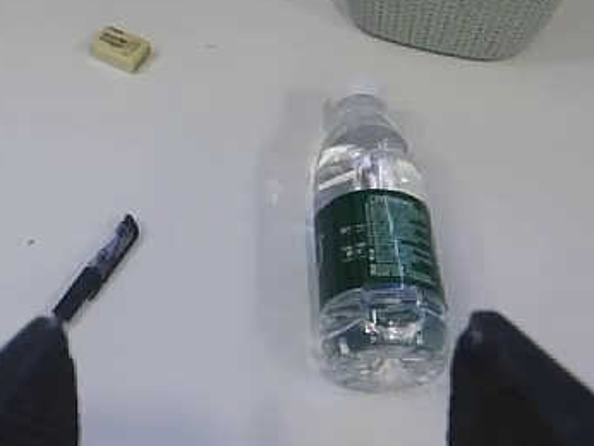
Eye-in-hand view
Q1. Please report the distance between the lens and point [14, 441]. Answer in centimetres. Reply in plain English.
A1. The camera's distance to point [14, 441] comes out to 9.3 cm.

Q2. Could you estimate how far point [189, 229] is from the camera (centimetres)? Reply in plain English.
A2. The camera's distance to point [189, 229] comes out to 46.5 cm.

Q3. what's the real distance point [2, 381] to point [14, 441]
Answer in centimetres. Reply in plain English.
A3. Measured in 3D, the distance from point [2, 381] to point [14, 441] is 0.7 cm.

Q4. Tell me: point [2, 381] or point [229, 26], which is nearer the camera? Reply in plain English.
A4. In the comparison between point [2, 381] and point [229, 26], the closer to the camera is point [2, 381].

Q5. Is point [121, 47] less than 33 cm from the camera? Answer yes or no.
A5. no

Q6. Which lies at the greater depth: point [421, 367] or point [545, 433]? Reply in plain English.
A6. Of the two, point [421, 367] and point [545, 433], the farther is point [421, 367].

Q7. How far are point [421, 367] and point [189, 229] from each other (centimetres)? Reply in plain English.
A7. The distance separating point [421, 367] and point [189, 229] is roughly 15.0 cm.

